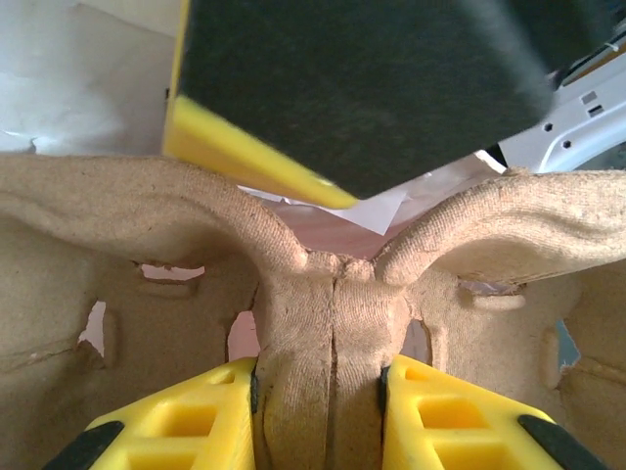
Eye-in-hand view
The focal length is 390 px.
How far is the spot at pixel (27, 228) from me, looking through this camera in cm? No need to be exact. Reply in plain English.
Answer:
Estimated at 9 cm.
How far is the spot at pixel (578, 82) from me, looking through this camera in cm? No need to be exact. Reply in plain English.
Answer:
Estimated at 28 cm.
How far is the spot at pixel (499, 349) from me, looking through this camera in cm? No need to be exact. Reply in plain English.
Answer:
Estimated at 11 cm.
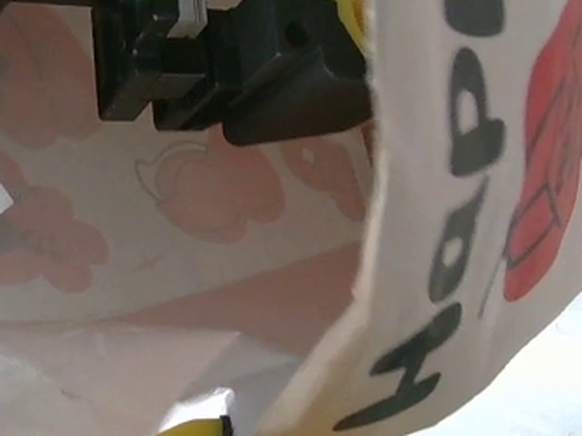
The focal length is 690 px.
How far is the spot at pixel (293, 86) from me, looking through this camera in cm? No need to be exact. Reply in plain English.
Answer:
Estimated at 16 cm.
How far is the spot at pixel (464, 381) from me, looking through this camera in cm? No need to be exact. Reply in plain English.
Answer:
Estimated at 9 cm.
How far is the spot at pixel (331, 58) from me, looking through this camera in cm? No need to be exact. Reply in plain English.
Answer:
Estimated at 15 cm.
